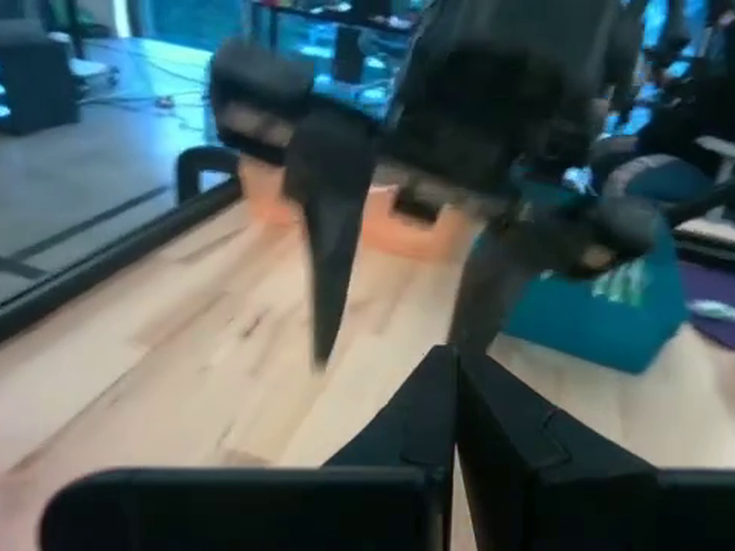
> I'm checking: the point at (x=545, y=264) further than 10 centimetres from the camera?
Yes
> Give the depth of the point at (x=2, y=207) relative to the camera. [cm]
~235.1 centimetres
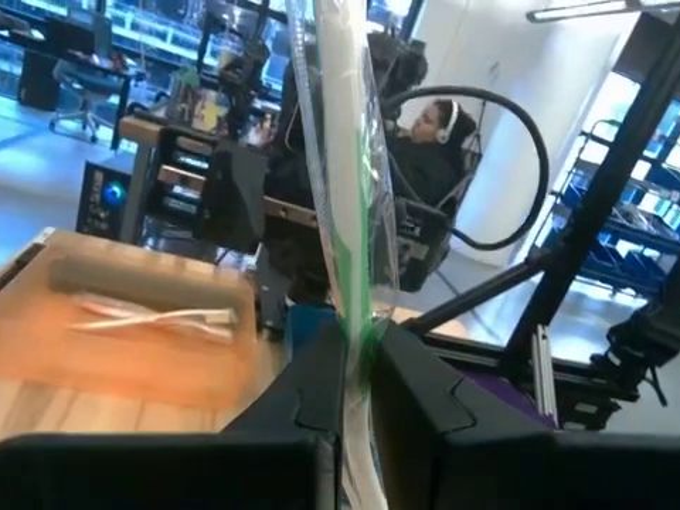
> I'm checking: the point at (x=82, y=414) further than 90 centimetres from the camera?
No
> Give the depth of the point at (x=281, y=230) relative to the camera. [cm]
~32.7 centimetres
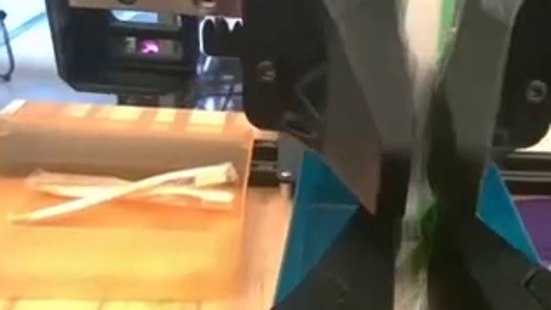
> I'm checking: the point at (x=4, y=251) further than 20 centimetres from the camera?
Yes
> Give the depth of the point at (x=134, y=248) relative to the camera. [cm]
~43.8 centimetres
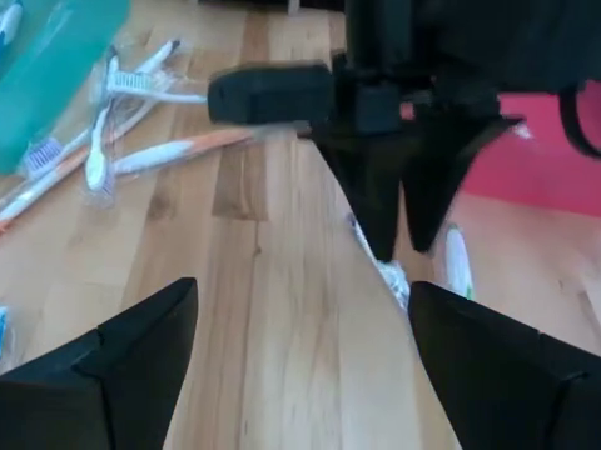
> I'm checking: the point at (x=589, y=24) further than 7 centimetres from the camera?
Yes
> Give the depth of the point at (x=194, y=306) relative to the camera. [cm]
~10.1 centimetres
